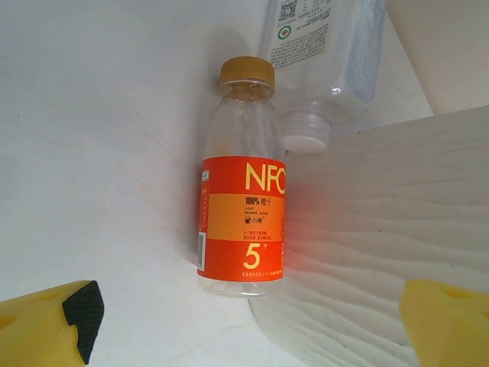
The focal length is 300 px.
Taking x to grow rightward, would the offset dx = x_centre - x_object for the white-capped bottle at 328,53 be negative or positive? Negative
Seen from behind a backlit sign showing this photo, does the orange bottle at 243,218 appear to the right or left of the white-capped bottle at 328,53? Right
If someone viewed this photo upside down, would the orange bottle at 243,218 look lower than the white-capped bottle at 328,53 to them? No
